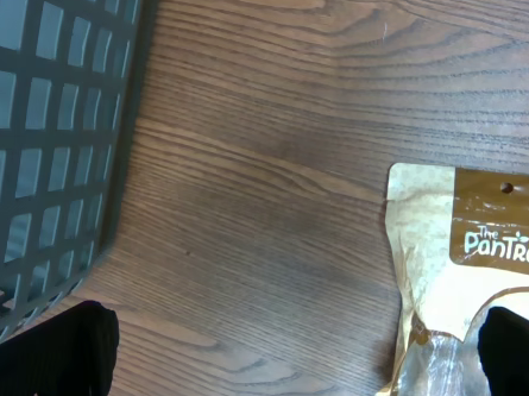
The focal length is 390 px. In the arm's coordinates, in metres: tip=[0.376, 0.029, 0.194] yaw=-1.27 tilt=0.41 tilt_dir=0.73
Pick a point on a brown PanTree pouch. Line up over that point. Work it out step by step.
Brown PanTree pouch: pixel (510, 240)
Where the gripper would land: (341, 210)
Gap right in the image: about 0.111 m
Gap up in the image: about -0.013 m
Image right, in the arm's axes = (cos(yaw), sin(yaw)) = (cos(-1.27), sin(-1.27)) = (0.296, -0.955)
Image up, in the arm's axes = (-sin(yaw), cos(yaw)) = (0.955, 0.296)
Move = gap right * image right + gap up * image up = 0.111 * (0.296, -0.955) + (-0.013) * (0.955, 0.296) = (0.020, -0.110) m
Goal = tip + move = (0.376, 0.029) + (0.020, -0.110) = (0.396, -0.081) m
Length of the move = sqrt(0.020^2 + (-0.110)^2) = 0.112 m
Lined up before moving (within 0.02 m)? 0.112 >= 0.02, so no
